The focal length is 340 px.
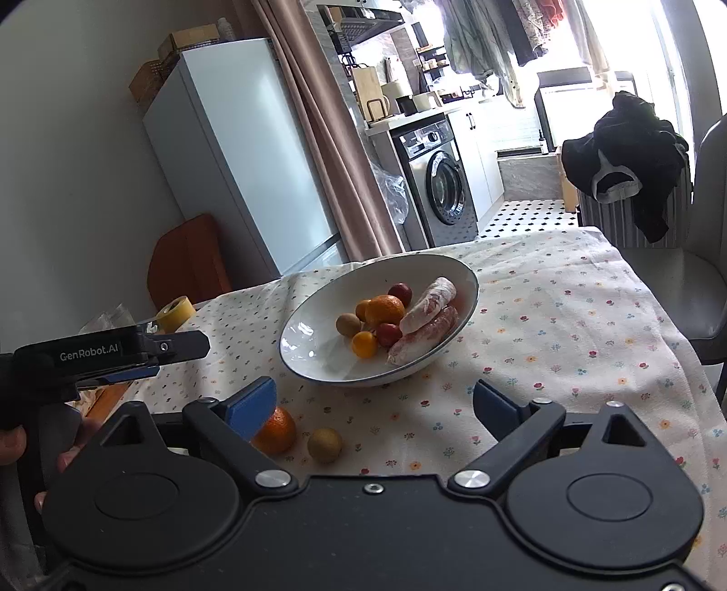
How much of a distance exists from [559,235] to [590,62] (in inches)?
62.87

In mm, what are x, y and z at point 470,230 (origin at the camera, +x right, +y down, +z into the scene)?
(613, -434, 2056)

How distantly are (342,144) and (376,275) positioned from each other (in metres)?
0.962

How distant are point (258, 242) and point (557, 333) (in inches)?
38.31

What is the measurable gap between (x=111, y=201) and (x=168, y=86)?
0.520 meters

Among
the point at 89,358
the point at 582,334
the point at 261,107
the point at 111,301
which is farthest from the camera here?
the point at 111,301

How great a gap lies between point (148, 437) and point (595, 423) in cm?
11.1

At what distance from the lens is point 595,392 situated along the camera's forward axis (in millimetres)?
191

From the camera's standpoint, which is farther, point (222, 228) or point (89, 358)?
point (222, 228)

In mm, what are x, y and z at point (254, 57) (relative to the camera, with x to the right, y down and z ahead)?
(-417, -846, 912)

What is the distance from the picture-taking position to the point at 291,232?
112.1cm

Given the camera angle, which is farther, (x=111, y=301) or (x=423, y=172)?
(x=423, y=172)

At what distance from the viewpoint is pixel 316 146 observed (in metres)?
1.127

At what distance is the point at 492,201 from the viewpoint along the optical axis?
7.684ft

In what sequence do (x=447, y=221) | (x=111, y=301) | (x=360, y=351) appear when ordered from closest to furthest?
(x=360, y=351), (x=111, y=301), (x=447, y=221)

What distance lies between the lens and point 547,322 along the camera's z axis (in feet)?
0.885

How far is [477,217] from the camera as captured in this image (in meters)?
2.145

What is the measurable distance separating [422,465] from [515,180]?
267.5cm

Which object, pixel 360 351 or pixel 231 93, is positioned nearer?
pixel 360 351

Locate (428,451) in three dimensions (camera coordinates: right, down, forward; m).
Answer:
(0.038, 0.103, 0.211)

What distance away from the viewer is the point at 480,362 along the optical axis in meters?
0.263

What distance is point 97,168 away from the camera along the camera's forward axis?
0.942 metres

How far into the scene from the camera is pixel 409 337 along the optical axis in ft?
0.923
